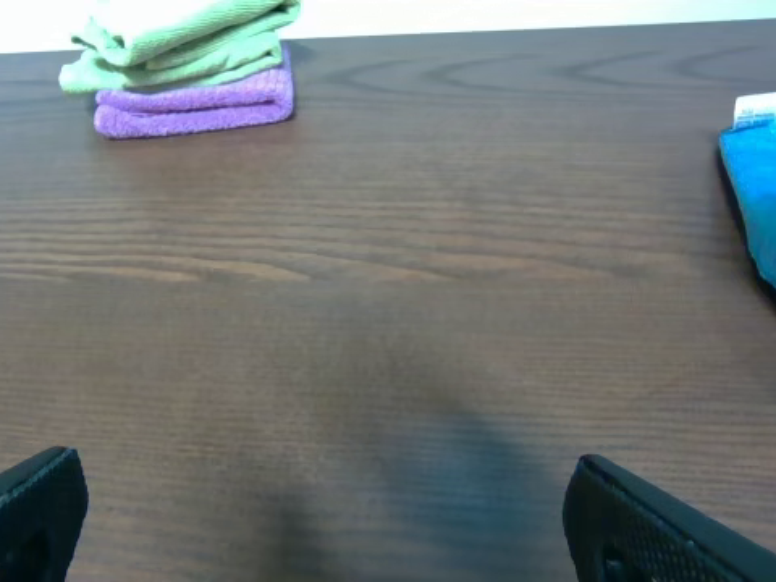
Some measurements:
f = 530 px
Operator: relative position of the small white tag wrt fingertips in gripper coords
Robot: right: 30.3 centimeters / up: 2.9 centimeters / forward: 31.1 centimeters
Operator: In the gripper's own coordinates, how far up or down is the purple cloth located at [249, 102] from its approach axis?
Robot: up: 2.6 centimeters
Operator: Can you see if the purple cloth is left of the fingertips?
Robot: yes
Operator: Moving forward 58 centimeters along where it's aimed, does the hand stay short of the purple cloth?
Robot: no
